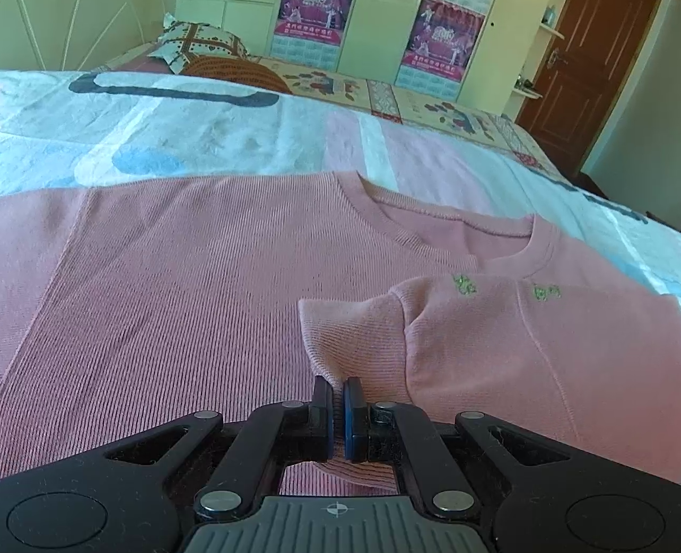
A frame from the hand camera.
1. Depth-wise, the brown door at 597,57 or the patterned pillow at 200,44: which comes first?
patterned pillow
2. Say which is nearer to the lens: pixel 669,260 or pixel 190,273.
pixel 190,273
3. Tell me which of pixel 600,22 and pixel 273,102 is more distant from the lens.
pixel 600,22
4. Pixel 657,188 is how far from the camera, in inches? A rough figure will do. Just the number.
87
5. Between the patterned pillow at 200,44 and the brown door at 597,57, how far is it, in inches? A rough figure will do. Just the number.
114
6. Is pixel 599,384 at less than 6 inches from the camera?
no
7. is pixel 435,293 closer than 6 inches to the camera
no
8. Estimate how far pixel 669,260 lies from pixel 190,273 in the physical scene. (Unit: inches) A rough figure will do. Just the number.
22
